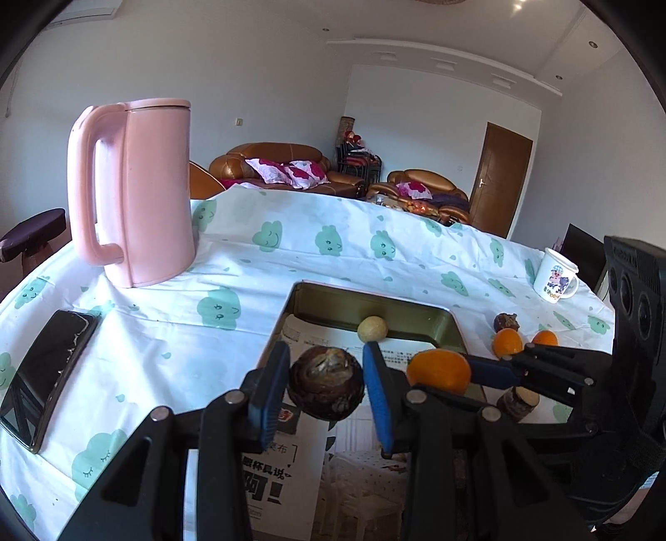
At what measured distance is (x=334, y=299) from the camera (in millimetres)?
229

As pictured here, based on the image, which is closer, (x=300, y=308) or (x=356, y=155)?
(x=300, y=308)

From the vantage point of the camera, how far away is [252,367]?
0.185 metres

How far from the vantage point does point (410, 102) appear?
11.248 ft

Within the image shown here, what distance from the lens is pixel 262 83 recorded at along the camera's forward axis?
2291 millimetres

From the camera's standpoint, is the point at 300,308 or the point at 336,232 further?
the point at 336,232

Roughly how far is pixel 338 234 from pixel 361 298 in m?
0.210

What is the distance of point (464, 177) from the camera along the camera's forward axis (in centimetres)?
356.6

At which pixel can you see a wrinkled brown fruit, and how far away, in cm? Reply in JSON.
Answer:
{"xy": [326, 385], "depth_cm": 10.7}

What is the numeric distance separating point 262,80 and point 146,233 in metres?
3.185

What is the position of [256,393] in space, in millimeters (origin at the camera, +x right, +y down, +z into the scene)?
(-24, 37, 80)

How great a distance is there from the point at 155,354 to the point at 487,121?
4871 millimetres

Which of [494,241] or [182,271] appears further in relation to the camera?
[494,241]

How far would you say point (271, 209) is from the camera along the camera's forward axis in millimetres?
390

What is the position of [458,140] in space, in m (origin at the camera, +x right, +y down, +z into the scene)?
(2.234, -2.432, 3.342)

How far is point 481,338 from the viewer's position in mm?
259

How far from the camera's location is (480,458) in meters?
0.050

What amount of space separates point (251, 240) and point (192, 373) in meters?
0.246
